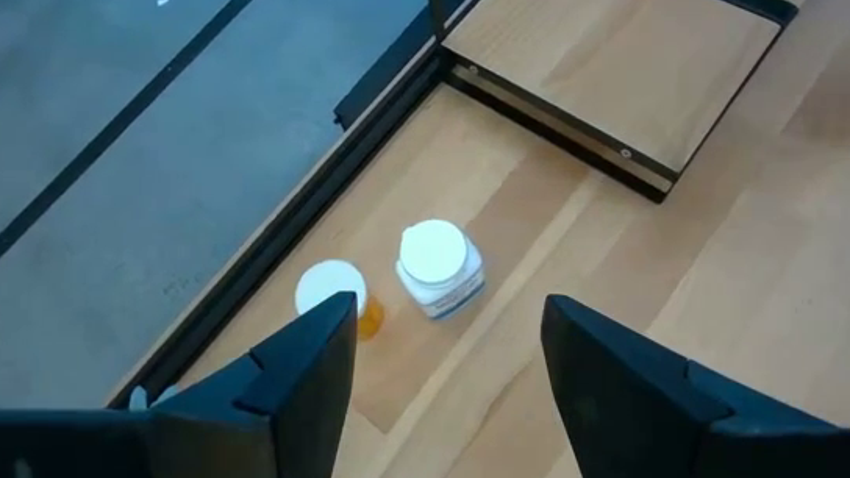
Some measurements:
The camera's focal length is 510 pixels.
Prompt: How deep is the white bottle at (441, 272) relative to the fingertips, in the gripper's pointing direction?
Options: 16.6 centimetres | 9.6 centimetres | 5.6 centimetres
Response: 16.6 centimetres

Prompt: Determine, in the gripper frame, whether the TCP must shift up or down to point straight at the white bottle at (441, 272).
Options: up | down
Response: down

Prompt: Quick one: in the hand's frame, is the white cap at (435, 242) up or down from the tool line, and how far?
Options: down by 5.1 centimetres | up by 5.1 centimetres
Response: down by 5.1 centimetres

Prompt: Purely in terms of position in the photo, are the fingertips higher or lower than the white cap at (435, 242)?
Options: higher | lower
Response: lower

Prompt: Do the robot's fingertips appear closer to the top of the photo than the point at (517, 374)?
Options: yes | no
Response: yes

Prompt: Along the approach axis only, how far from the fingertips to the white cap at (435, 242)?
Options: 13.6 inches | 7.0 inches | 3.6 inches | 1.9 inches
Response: 7.0 inches

